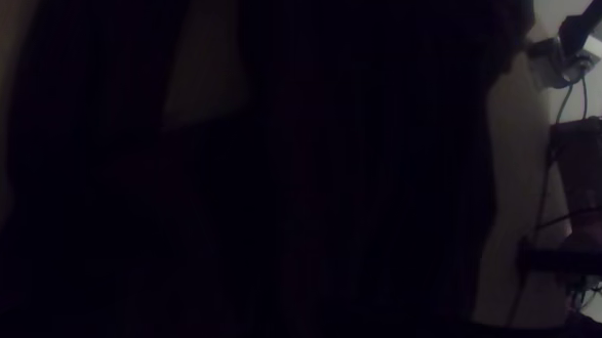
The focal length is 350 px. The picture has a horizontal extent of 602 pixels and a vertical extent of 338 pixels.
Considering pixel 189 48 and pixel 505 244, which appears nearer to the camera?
pixel 189 48

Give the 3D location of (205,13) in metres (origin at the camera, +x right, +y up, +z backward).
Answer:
(-0.050, 0.090, -0.183)

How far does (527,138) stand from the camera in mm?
426

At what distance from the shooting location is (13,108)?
4.81 inches

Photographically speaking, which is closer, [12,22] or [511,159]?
[12,22]

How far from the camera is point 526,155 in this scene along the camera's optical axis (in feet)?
1.362

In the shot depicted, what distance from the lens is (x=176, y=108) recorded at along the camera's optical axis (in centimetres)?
16.8

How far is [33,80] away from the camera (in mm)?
126

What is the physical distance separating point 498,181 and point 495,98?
10.0cm

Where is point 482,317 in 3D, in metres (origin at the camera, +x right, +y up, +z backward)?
(0.198, -0.143, -0.313)

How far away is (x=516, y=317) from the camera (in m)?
0.368

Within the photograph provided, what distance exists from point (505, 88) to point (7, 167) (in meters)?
0.500

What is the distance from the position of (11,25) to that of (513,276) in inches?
19.99

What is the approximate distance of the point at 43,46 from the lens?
12.9 cm

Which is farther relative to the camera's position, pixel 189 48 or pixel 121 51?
pixel 189 48

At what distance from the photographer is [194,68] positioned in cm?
17.6

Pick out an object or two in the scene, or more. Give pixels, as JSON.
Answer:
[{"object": "dark cloth", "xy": [365, 157]}]

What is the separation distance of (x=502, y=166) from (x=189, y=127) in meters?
0.345
